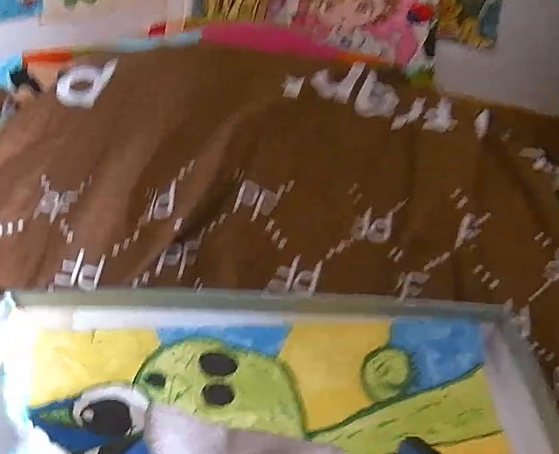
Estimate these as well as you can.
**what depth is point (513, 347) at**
30.2 centimeters.

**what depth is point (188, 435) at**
23.7 centimeters.

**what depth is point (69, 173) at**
39.8 centimeters.

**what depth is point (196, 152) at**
40.5 centimeters.

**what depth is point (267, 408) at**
28.1 centimeters.

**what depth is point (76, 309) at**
31.8 centimeters.

